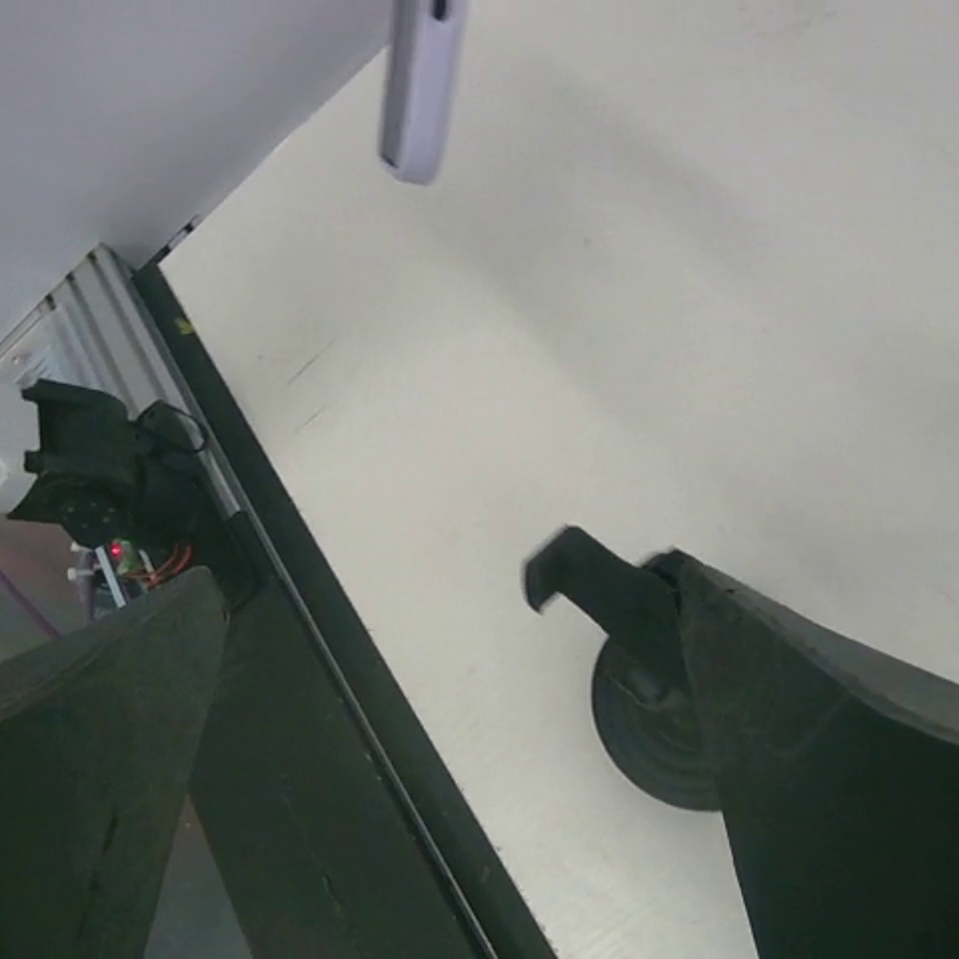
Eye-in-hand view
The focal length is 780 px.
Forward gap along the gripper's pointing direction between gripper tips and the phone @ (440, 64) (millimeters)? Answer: About 147 millimeters.
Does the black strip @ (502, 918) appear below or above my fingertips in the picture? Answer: Below.
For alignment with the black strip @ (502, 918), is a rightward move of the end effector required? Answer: Yes.
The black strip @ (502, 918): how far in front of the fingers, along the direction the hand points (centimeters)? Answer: About 0.6 centimeters.
